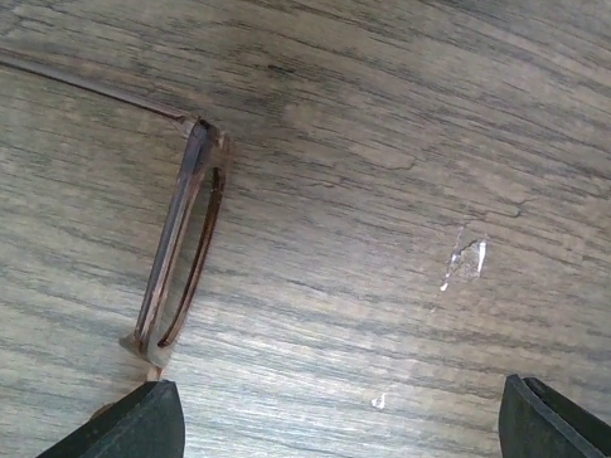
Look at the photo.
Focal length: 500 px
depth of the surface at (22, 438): 6.2 in
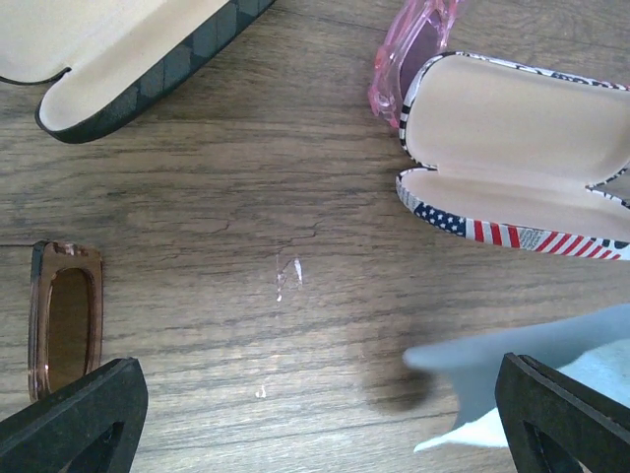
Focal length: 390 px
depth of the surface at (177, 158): 7.5 in
